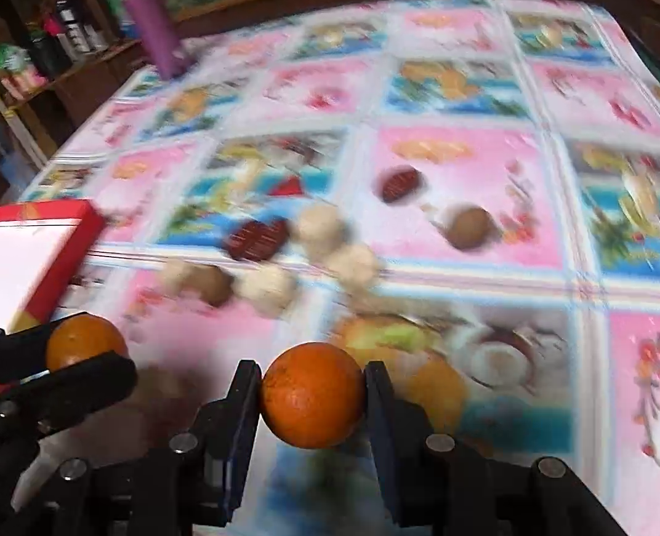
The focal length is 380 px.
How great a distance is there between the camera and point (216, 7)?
1.054 meters

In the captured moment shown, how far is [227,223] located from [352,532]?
19.3 cm

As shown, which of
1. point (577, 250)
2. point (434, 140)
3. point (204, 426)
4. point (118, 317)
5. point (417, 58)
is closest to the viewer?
point (204, 426)

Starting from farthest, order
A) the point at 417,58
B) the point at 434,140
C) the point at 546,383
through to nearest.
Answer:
the point at 417,58 > the point at 434,140 > the point at 546,383

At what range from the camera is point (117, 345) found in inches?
4.63

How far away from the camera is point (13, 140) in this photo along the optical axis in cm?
150.5

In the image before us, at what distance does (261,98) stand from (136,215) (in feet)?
0.569

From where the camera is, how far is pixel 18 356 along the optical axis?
103 millimetres

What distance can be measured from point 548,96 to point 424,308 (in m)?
0.237

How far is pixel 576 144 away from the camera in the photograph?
21.9 cm

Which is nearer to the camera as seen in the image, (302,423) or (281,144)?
(302,423)

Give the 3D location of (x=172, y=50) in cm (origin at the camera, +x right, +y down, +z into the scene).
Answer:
(-23.3, -33.1, 47.0)

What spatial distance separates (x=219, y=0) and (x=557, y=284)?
1.411m

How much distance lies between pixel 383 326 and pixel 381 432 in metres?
0.085

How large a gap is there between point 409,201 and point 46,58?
1.799 metres

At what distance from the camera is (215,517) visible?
61mm

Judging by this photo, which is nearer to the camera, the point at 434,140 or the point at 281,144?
the point at 434,140

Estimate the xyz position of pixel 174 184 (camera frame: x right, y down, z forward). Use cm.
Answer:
(-12.6, -6.8, 28.6)

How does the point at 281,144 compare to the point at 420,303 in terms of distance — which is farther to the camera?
the point at 281,144

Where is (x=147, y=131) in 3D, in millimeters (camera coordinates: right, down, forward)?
(-207, -158, 378)

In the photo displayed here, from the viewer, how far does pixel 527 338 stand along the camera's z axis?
0.492 ft

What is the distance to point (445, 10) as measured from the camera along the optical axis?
1.327ft

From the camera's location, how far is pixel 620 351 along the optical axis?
5.21 inches
